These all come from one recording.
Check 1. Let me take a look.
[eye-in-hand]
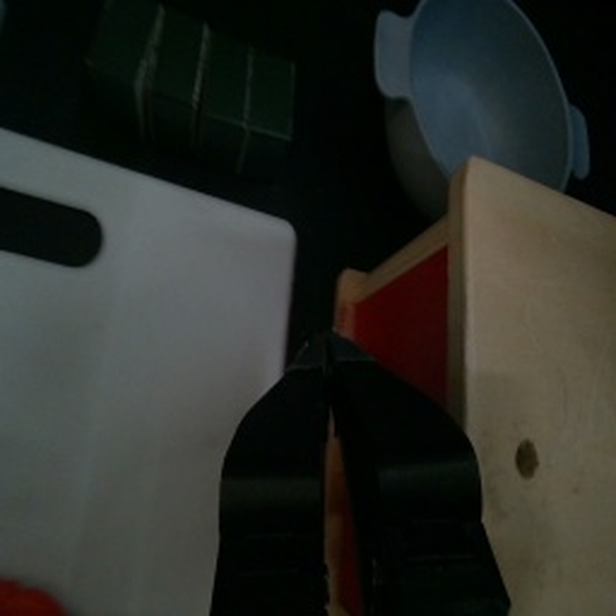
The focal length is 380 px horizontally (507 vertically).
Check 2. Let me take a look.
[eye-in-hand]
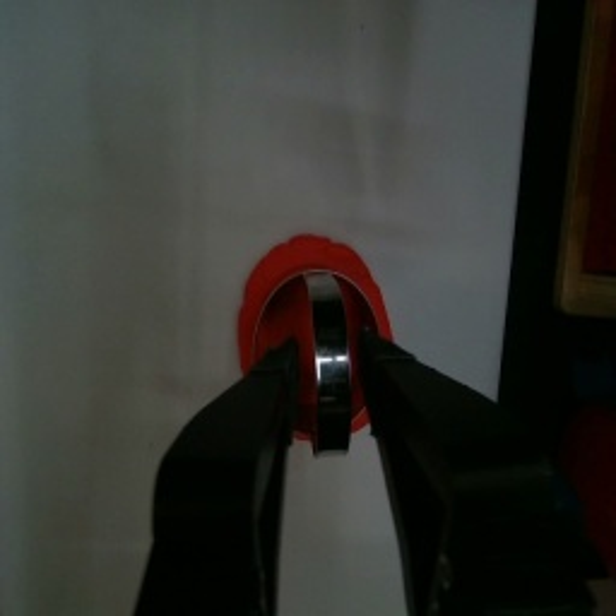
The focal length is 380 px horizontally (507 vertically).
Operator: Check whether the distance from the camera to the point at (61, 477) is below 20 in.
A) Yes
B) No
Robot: A
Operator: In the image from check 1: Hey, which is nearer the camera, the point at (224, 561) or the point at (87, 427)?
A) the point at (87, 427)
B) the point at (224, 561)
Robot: B
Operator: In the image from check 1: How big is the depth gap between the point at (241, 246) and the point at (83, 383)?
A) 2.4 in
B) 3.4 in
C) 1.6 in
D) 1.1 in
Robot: C
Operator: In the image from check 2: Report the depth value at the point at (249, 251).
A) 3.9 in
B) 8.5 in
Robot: B
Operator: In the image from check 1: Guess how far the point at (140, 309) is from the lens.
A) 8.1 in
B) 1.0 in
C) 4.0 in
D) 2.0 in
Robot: A
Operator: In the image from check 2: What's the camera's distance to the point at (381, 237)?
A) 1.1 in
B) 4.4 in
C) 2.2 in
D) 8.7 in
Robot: D
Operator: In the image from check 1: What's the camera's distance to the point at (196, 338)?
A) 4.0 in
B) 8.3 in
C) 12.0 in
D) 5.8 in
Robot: B
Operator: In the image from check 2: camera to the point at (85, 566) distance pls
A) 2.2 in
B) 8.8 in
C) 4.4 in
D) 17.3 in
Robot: B
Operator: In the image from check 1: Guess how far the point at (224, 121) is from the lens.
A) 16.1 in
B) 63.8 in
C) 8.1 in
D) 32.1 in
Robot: C
